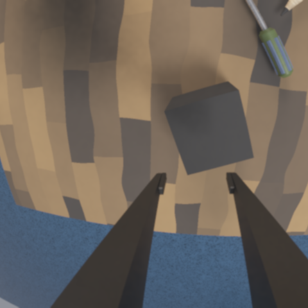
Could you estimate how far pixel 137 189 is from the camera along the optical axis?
0.256 meters

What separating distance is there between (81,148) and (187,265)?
5.192 ft

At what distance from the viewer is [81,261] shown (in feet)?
5.776

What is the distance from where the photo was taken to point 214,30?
168 millimetres

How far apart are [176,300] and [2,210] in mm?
1878

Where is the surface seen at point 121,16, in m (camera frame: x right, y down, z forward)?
(-0.036, -0.127, 0.177)

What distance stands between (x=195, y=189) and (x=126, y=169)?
3.20 inches

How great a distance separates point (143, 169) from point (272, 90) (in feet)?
0.520

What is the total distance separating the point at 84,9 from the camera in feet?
0.586

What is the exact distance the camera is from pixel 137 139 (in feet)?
0.747

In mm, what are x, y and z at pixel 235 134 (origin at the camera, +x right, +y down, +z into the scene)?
(59, -14, 151)

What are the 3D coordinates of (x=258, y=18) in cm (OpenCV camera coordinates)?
(8.4, -11.7, 14.6)

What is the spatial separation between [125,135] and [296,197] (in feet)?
0.711

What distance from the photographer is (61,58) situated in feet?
0.668

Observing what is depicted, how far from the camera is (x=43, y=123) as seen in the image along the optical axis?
24.1 cm

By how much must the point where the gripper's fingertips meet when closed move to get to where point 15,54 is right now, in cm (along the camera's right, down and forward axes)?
(-19.6, -12.8, 8.6)

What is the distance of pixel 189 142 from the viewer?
0.526 feet

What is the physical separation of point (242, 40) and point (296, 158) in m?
0.138

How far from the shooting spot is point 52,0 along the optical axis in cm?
17.8
